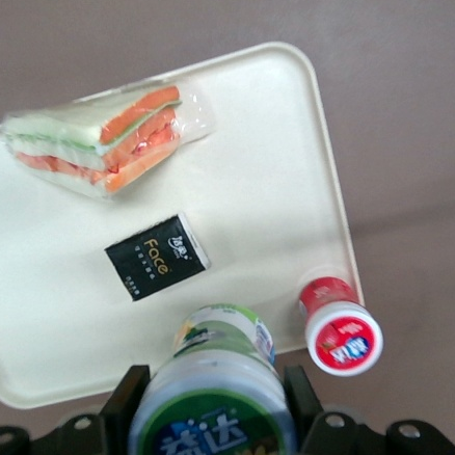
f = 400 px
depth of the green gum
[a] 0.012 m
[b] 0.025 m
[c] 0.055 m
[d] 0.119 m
d
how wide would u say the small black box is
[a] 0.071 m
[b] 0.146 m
a
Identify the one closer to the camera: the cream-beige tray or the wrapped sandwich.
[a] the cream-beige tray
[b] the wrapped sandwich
b
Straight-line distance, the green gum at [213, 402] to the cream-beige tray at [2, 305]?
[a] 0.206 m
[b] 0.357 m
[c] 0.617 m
b
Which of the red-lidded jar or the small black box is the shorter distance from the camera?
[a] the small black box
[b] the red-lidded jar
b
